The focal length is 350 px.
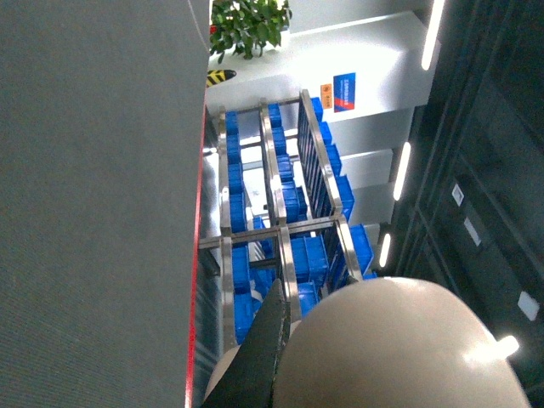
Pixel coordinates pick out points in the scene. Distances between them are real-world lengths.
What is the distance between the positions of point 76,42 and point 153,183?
22.1 cm

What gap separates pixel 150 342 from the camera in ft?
1.460

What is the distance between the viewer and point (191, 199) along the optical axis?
75.6 centimetres

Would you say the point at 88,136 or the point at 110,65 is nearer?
the point at 88,136

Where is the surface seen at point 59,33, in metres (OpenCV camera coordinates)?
(-0.231, -0.185, 0.356)

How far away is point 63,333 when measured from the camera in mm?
287

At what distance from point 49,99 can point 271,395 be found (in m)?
0.363

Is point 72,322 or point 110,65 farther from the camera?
point 110,65

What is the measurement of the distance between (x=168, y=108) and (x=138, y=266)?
0.380m

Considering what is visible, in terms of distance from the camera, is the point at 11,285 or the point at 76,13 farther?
the point at 76,13

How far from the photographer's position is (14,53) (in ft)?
0.940

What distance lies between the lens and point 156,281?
19.48 inches

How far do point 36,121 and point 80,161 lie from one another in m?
0.062

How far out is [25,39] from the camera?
0.302m

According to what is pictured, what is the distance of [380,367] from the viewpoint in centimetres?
6.9

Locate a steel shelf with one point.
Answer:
(281, 229)

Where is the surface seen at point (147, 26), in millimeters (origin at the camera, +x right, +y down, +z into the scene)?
(-250, -347, 641)

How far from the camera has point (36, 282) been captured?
26.9 centimetres
